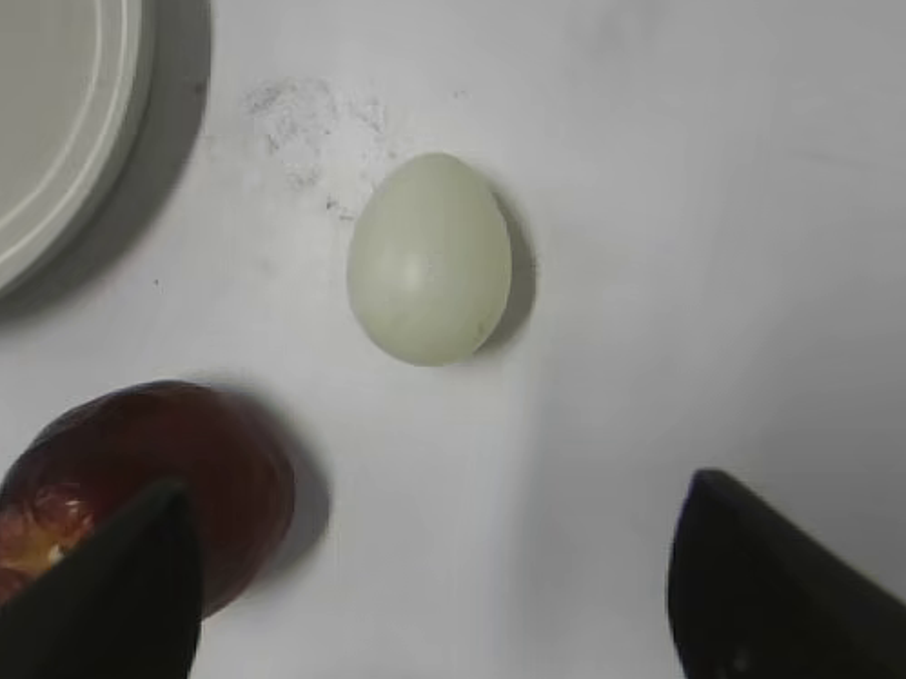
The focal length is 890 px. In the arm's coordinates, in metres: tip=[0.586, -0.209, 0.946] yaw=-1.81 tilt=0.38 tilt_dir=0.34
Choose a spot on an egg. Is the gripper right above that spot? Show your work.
Egg: at (429, 260)
Spot straight below the gripper: (538, 389)
Offset right in the picture ≈ -0.025 m
Offset up in the picture ≈ 0.040 m
Picture right, in the arm's axes = (cos(yaw), sin(yaw)) = (cos(-1.81), sin(-1.81)) = (-0.237, -0.972)
Picture up, in the arm's axes = (-sin(yaw), cos(yaw)) = (0.972, -0.237)
Move = offset right × picture right + offset up × picture up = -0.025 × (-0.237, -0.972) + 0.040 × (0.972, -0.237) = (0.045, 0.015) m
New position = tip + move = (0.586, -0.209) + (0.045, 0.015) = (0.631, -0.194) m
Length of the move = √(0.045² + 0.015²) = 0.047 m
Lined up (within 0.02 m)? 0.047 ≥ 0.02, so no
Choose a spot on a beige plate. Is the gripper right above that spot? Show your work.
Beige plate: at (113, 158)
Spot straight below the gripper: (538, 389)
Offset right in the picture ≈ -0.125 m
Offset up in the picture ≈ 0.070 m
Picture right, in the arm's axes = (cos(yaw), sin(yaw)) = (cos(-1.81), sin(-1.81)) = (-0.237, -0.972)
Picture up, in the arm's axes = (-sin(yaw), cos(yaw)) = (0.972, -0.237)
Move = offset right × picture right + offset up × picture up = -0.125 × (-0.237, -0.972) + 0.070 × (0.972, -0.237) = (0.098, 0.105) m
New position = tip + move = (0.586, -0.209) + (0.098, 0.105) = (0.684, -0.104) m
Length of the move = √(0.098² + 0.105²) = 0.144 m
Lined up (within 0.02 m)? 0.144 ≥ 0.02, so no
